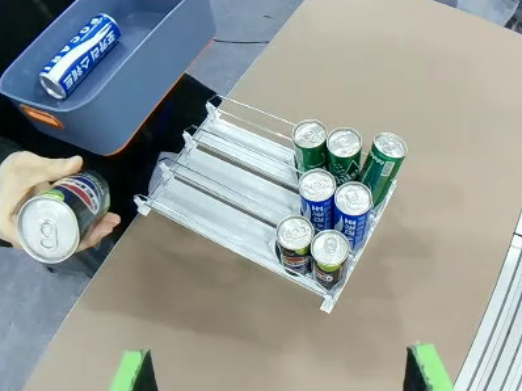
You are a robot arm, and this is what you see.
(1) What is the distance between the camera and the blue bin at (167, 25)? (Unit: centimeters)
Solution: Around 55.4 cm.
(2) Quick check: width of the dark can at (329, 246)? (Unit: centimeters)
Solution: Around 4.5 cm.
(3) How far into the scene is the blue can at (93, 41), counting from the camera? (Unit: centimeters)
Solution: Around 61.1 cm.
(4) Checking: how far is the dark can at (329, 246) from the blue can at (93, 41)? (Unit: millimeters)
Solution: Around 441 mm.
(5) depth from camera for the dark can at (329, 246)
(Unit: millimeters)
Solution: Around 622 mm.
